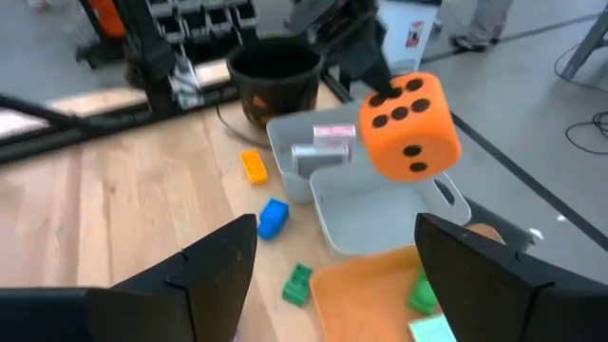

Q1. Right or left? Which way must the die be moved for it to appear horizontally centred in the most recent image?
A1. left

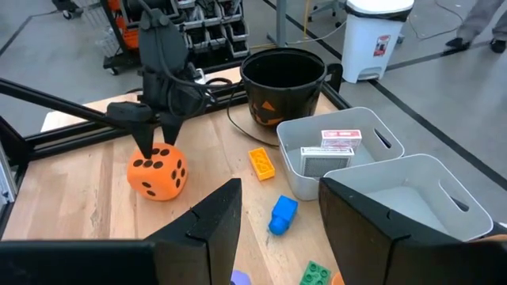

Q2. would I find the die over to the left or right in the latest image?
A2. left

